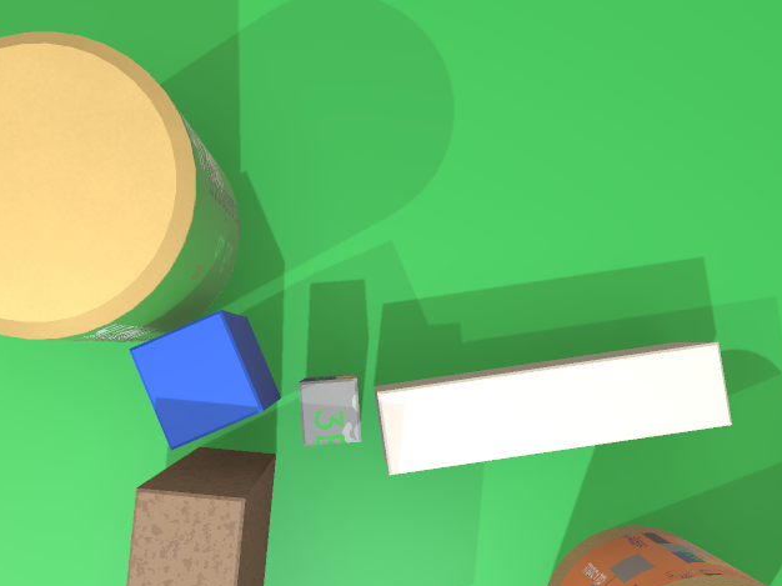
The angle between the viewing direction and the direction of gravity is 4°.
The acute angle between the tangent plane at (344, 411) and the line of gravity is 90°.
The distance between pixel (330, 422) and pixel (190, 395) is 4cm.
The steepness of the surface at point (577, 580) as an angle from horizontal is 90°.
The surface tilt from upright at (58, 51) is 88°.
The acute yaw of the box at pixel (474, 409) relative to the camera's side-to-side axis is 8°.
